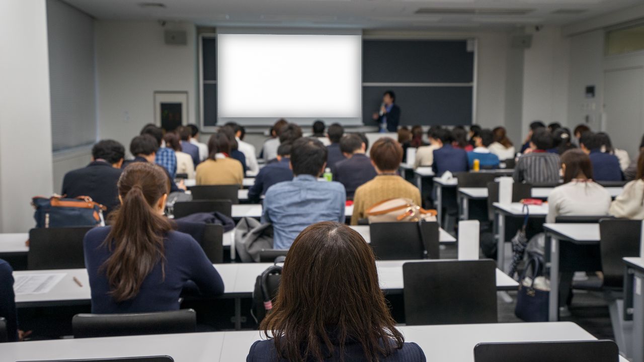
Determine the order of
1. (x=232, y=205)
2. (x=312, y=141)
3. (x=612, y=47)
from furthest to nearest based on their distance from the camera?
(x=612, y=47), (x=232, y=205), (x=312, y=141)

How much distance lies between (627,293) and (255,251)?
1969 millimetres

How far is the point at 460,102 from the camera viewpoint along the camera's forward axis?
12445 millimetres

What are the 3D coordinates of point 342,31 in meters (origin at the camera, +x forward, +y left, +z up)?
(11.78, -0.40, 2.95)

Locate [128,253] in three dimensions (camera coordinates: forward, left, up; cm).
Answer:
(218, 71, -27)

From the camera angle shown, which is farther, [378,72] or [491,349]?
[378,72]

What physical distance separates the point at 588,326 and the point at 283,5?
688 cm

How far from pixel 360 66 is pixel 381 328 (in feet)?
36.0

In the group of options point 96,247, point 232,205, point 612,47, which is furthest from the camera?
point 612,47

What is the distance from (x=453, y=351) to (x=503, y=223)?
3.15m

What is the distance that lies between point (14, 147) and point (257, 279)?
334 centimetres

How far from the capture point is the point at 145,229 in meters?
2.22

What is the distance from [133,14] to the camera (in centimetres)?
1054

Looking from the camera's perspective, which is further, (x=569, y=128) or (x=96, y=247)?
(x=569, y=128)

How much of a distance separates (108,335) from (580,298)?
157 inches

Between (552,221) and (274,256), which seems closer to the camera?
(274,256)

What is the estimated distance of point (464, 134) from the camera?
7.81m

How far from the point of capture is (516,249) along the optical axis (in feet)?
14.3

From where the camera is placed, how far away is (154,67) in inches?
455

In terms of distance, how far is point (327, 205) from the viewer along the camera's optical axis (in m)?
3.38

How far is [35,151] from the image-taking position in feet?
16.6

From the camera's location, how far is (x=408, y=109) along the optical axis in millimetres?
12375

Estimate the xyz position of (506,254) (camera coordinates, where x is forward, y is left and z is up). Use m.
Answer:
(5.02, -1.55, -0.62)
